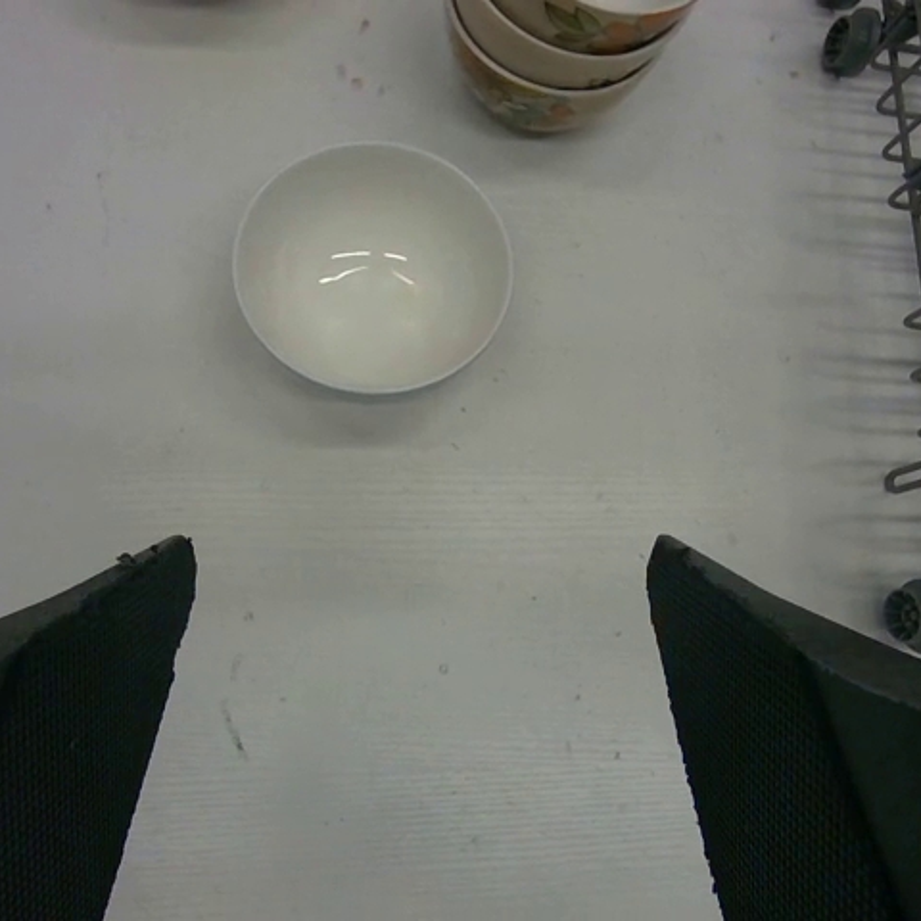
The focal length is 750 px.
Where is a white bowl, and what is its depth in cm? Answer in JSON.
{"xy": [371, 254], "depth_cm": 38.0}
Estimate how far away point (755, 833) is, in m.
0.097
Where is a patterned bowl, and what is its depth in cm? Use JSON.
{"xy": [528, 106], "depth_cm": 36.6}
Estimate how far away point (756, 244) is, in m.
0.413
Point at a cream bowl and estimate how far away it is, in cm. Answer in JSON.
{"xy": [507, 43], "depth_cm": 33.2}
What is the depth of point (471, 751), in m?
0.339
